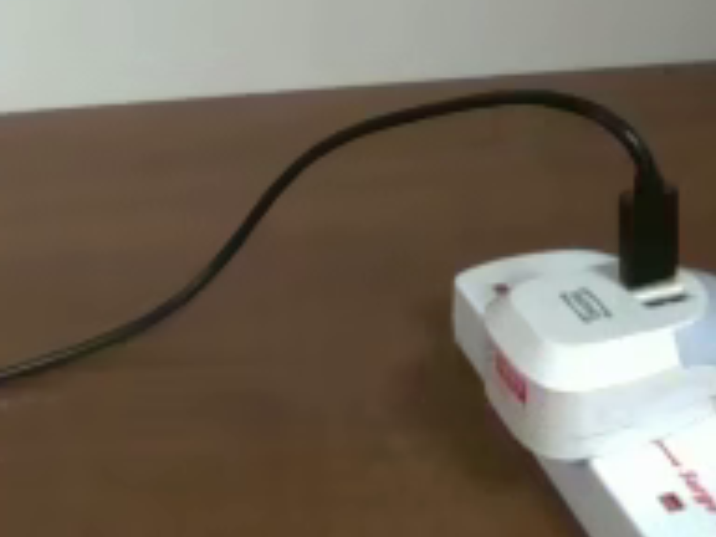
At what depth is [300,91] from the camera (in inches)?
24.41

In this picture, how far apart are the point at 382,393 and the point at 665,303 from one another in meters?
0.104

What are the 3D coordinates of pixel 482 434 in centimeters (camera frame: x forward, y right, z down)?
(38.4, 3.8, 5.1)

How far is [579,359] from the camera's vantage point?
32.6cm

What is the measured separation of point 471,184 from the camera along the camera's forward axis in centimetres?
52.4

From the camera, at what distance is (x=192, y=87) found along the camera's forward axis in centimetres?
61.4

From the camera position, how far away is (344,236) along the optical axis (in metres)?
0.491

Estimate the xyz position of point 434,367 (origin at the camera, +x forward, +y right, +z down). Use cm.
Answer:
(41.4, 2.5, 3.3)

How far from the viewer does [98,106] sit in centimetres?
61.3

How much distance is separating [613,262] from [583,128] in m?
0.222

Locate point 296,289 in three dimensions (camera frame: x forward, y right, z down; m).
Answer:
(0.459, -0.024, 0.008)

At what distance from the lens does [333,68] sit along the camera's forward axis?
616 millimetres

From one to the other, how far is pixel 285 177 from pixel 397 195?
51mm

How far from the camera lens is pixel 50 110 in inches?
24.06

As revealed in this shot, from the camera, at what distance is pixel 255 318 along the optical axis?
44.2cm
